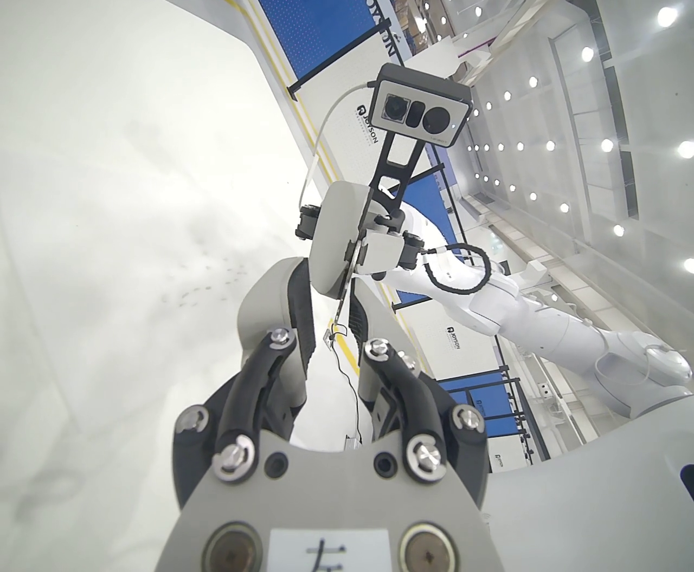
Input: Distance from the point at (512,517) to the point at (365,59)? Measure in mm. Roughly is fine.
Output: 3182
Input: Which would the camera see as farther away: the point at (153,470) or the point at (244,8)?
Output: point at (244,8)
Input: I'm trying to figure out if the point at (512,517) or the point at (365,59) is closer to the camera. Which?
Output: point at (512,517)
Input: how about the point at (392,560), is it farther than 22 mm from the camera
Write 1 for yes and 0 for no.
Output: 1
